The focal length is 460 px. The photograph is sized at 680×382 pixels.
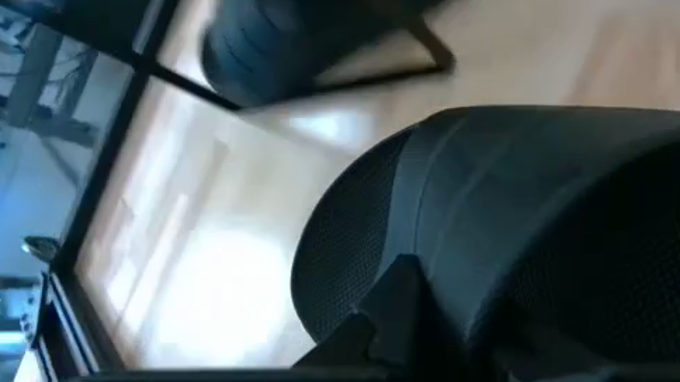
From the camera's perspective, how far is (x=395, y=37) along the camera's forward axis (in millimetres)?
261

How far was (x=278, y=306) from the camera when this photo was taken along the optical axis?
11.23 inches

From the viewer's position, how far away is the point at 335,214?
0.160 meters

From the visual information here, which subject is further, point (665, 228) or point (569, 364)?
point (665, 228)

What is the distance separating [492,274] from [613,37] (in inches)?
6.37

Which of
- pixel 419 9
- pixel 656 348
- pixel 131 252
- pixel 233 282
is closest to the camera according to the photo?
pixel 656 348

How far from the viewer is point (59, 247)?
52.0 centimetres

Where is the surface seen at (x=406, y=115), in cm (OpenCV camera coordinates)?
(3.6, -4.1, 24.4)

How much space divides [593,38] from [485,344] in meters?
0.173

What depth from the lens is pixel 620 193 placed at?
0.109 m

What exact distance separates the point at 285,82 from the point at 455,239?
9.80 inches

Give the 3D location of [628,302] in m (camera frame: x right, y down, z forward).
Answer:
(0.072, 0.028, 0.106)

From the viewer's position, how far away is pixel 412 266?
0.312 feet

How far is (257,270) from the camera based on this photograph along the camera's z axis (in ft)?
0.993

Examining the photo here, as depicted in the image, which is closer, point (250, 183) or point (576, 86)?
point (576, 86)

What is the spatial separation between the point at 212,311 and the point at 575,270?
0.883 feet

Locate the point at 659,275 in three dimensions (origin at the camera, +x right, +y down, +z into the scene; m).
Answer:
(0.078, 0.021, 0.104)

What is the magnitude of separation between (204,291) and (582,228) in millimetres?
282

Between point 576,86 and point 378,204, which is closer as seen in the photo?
point 378,204

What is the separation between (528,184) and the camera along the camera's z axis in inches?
3.04

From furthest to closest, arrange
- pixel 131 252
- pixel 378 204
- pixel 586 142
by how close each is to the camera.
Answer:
pixel 131 252 → pixel 378 204 → pixel 586 142

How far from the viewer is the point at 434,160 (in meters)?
0.115

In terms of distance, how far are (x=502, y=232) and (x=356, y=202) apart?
0.276 feet
